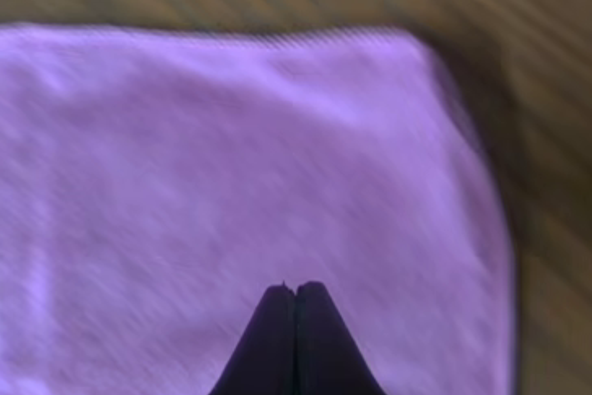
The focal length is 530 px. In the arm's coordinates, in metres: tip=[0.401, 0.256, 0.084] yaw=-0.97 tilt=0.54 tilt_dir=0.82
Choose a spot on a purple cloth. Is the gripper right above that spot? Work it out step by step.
Purple cloth: at (56, 187)
Going straight down, the gripper lands at: (322, 255)
Gap right in the picture ≈ -0.101 m
Gap up in the picture ≈ 0.022 m
Picture right, in the arm's axes = (cos(yaw), sin(yaw)) = (cos(-0.97), sin(-0.97)) = (0.565, -0.825)
Picture up, in the arm's axes = (-sin(yaw), cos(yaw)) = (0.825, 0.565)
Move = gap right × picture right + gap up × picture up = -0.101 × (0.565, -0.825) + 0.022 × (0.825, 0.565) = (-0.039, 0.096) m
Goal = tip + move = (0.401, 0.256) + (-0.039, 0.096) = (0.362, 0.352) m
Length of the move = √((-0.039)² + 0.096²) = 0.104 m
Lined up (within 0.02 m)? 0.104 ≥ 0.02, so no
